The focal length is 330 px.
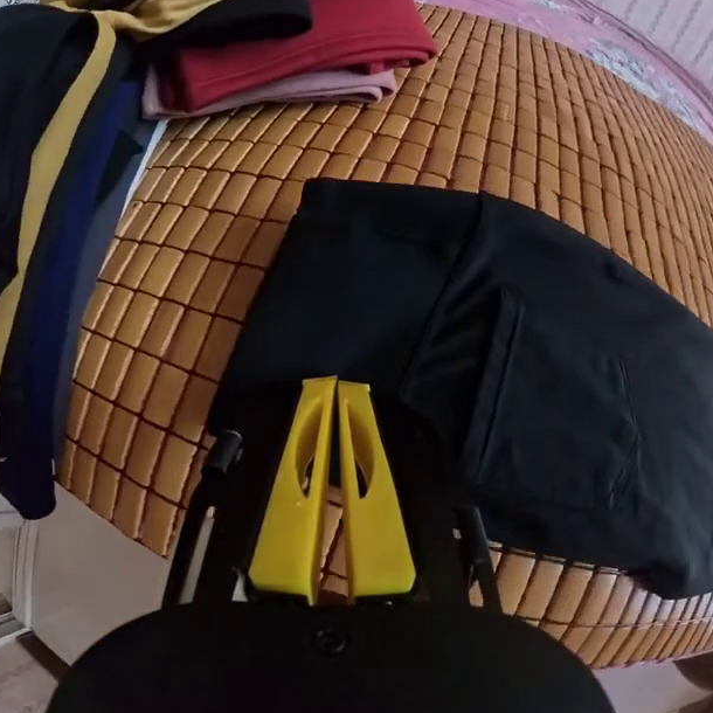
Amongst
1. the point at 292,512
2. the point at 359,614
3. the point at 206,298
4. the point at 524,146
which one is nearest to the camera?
the point at 359,614

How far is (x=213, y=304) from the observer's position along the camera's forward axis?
0.24m

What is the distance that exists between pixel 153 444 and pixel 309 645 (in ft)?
0.72

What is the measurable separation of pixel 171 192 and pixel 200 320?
157mm

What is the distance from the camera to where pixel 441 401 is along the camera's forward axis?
0.641 feet

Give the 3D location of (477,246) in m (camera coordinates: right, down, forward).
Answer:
(0.085, -0.078, 0.217)

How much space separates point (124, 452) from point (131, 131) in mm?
292

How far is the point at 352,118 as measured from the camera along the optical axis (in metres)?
0.30

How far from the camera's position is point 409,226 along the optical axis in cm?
22.6

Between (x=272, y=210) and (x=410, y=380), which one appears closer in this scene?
(x=410, y=380)

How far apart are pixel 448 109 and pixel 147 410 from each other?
0.43m

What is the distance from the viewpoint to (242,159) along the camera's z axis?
11.15 inches

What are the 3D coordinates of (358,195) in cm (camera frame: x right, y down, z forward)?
(0.2, -11.9, 22.9)

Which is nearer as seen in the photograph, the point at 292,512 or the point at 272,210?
the point at 292,512

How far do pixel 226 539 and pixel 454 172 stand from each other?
1.066 ft

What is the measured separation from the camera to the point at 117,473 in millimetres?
202

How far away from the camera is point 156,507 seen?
0.642 feet

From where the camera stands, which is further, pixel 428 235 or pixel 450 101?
pixel 450 101

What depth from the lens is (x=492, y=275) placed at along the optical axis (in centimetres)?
21.6

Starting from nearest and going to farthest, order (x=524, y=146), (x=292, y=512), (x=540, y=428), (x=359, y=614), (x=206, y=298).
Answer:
(x=359, y=614) → (x=292, y=512) → (x=540, y=428) → (x=206, y=298) → (x=524, y=146)

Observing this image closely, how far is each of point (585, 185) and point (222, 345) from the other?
1.298 feet

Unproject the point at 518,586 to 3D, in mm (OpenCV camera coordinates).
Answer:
(115, 157, 178)

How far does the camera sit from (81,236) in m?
0.20
